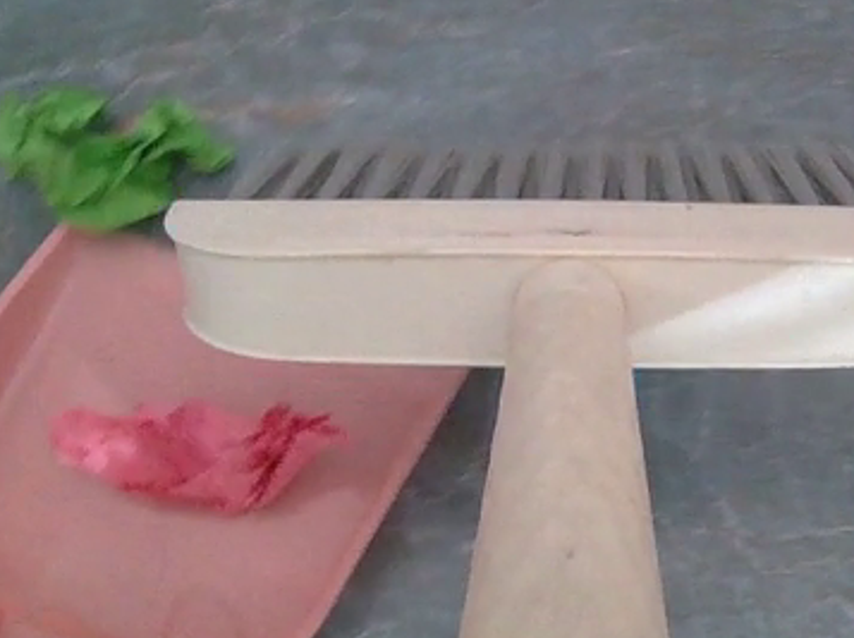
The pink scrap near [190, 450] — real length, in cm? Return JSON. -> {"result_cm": 7.7}
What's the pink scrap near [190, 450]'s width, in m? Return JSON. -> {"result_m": 0.032}
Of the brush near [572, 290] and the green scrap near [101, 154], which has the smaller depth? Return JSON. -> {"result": "brush"}
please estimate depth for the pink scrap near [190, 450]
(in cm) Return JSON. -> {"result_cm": 27.9}
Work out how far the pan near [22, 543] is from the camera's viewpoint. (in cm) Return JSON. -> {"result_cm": 28.6}
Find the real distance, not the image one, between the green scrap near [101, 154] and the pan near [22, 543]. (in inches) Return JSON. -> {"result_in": 5.0}
